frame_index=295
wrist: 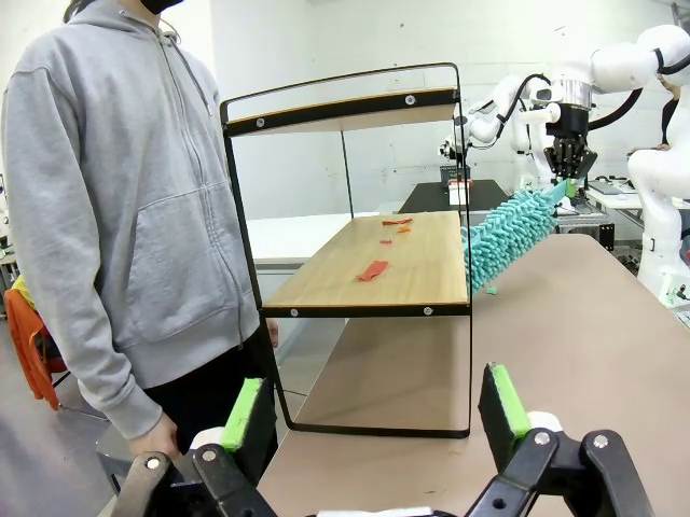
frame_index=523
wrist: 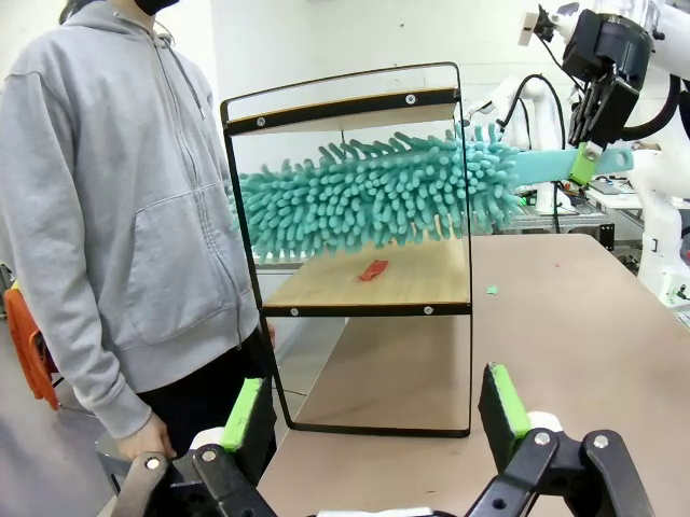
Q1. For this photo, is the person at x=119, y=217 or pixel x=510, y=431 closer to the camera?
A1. Pixel x=510, y=431

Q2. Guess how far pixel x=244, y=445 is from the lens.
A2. Approximately 10 centimeters

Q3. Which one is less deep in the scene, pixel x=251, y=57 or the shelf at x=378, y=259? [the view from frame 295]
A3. The shelf at x=378, y=259

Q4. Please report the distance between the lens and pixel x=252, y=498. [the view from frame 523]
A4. Approximately 8 centimeters

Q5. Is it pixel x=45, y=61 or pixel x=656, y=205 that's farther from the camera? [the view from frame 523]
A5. Pixel x=656, y=205

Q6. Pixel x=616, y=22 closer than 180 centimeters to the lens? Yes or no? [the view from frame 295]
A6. No

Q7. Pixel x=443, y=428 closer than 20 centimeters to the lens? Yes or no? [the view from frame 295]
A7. No

